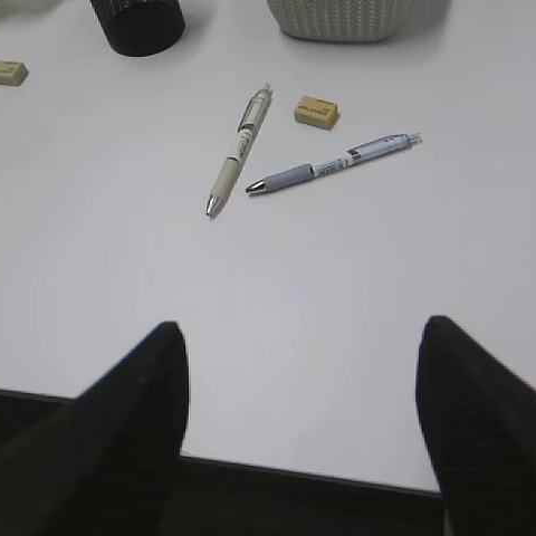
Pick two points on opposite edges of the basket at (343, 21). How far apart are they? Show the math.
Real size ≈ 11.6 cm
Edge pixels: (277, 21), (404, 21)
Size in the image = 404 - 277 = 127 px
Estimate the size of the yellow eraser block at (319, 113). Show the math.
Real size ≈ 3.6 cm
Edge pixels: (295, 107), (338, 118)
Size in the image = √((338 - 295)² + (118 - 107)²) = 44 px
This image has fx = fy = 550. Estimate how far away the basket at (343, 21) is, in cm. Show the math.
Depth = focal length · real size / size in the image = 550 · 11.6 / 127 = 50.2 cm
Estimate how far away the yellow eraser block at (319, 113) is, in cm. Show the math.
Depth = focal length · real size / size in the image = 550 · 3.6 / 44 = 45.0 cm
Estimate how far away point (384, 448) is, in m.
0.311
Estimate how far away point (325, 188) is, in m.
0.418
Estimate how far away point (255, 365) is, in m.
0.345
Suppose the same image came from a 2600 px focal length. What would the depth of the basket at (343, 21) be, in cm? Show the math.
Depth = focal length · real size / size in the image = 2600 · 11.6 / 127 = 237.5 cm
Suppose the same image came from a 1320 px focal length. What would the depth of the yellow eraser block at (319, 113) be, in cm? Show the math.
Depth = focal length · real size / size in the image = 1320 · 3.6 / 44 = 108.0 cm
